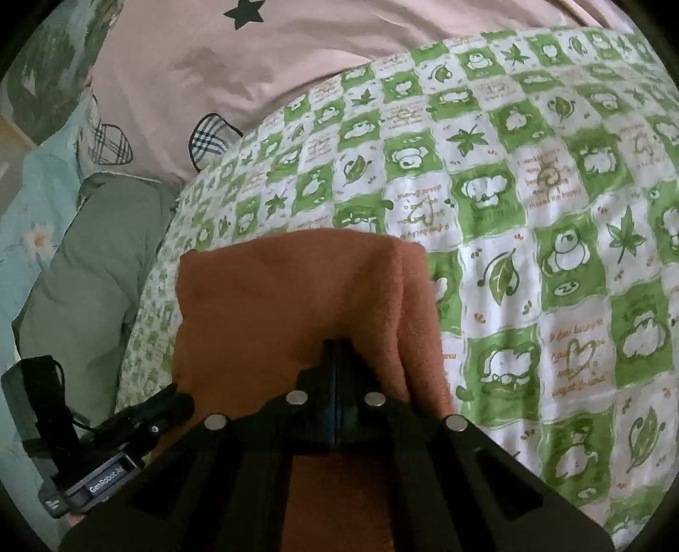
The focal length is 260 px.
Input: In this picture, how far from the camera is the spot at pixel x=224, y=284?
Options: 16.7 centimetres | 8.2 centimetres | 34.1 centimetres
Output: 16.7 centimetres
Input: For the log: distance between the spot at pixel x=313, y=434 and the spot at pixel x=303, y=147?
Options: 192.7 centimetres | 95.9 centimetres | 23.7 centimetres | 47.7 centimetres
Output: 23.7 centimetres
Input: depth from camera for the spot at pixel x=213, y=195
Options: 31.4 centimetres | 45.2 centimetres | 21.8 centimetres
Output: 31.4 centimetres
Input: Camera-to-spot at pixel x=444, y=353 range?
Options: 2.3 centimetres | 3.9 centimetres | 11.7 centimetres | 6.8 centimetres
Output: 11.7 centimetres
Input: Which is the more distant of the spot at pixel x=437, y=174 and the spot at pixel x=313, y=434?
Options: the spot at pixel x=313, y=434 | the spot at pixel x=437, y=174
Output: the spot at pixel x=437, y=174
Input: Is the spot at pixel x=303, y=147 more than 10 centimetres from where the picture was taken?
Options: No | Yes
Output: Yes
